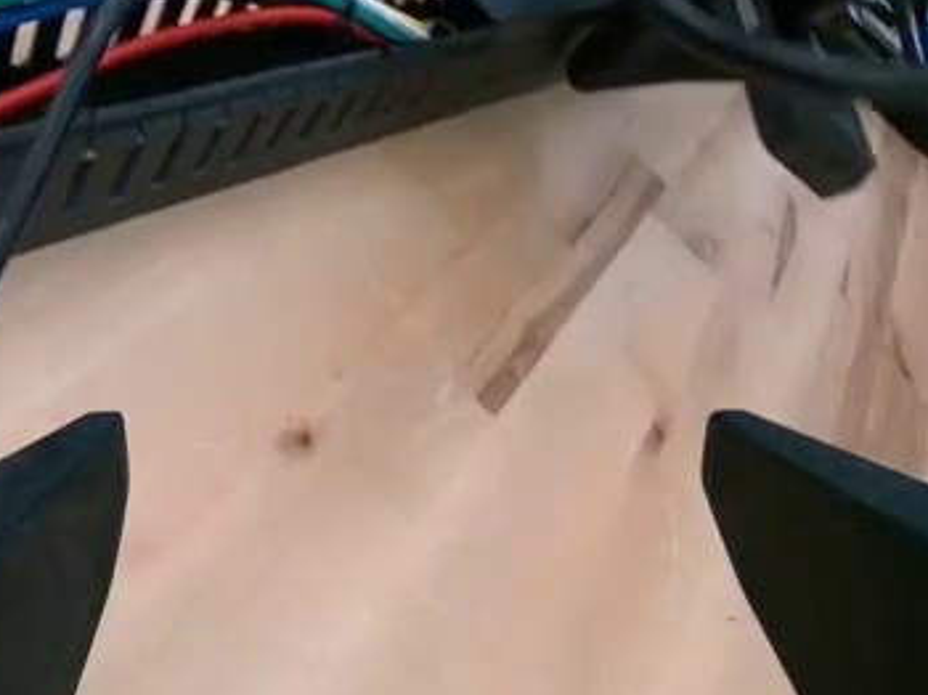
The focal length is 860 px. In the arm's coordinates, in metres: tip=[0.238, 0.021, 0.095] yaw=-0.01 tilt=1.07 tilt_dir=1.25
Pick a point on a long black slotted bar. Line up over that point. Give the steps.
Long black slotted bar: pixel (157, 118)
Spot straight below the gripper: (159, 645)
Offset right in the image ≈ -0.029 m
Offset up in the image ≈ 0.108 m
Image right, in the arm's axes = (cos(yaw), sin(yaw)) = (cos(-0.01), sin(-0.01)) = (1.000, -0.010)
Image up, in the arm's axes = (-sin(yaw), cos(yaw)) = (0.010, 1.000)
Move = offset right * image right + offset up * image up = -0.029 * (1.000, -0.010) + 0.108 * (0.010, 1.000) = (-0.028, 0.108) m
Target = tip + move = (0.238, 0.021) + (-0.028, 0.108) = (0.210, 0.129) m
Length of the move = sqrt((-0.028)^2 + 0.108^2) = 0.112 m
Lined up to begin with (within 0.02 m)? 0.112 >= 0.02, so no
